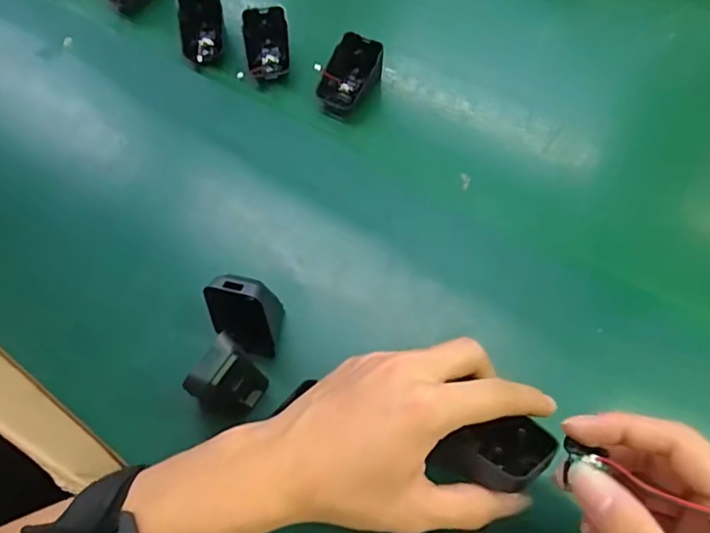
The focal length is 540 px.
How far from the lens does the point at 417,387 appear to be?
246mm

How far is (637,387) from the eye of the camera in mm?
1324

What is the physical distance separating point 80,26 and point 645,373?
1353mm

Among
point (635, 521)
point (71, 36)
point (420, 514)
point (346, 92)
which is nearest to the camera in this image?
point (635, 521)

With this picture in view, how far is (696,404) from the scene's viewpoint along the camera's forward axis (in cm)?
122.8

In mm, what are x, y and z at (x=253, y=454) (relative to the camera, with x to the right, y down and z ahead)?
(-47, 87, 246)

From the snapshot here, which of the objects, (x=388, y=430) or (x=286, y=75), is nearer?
(x=388, y=430)

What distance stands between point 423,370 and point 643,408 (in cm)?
127.4

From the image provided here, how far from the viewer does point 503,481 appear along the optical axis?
25.1cm

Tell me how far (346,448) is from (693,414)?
1284 millimetres

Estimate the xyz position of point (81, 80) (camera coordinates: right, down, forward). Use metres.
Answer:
(-0.280, -0.190, 0.548)

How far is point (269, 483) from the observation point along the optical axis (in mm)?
235

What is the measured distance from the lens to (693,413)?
1225 millimetres

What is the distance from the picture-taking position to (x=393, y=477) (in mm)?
238

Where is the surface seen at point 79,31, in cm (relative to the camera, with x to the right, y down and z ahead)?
(-29.9, -25.5, 58.1)

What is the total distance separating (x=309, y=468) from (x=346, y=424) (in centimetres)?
2.4

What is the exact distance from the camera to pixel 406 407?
9.30 inches

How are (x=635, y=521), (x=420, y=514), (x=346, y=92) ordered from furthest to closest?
(x=346, y=92) → (x=420, y=514) → (x=635, y=521)

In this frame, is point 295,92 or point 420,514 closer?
point 420,514

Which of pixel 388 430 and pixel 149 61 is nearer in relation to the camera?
pixel 388 430

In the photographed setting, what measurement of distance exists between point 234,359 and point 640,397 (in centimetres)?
129.4

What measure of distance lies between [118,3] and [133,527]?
58.4cm

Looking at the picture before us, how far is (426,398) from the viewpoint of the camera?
0.239 meters
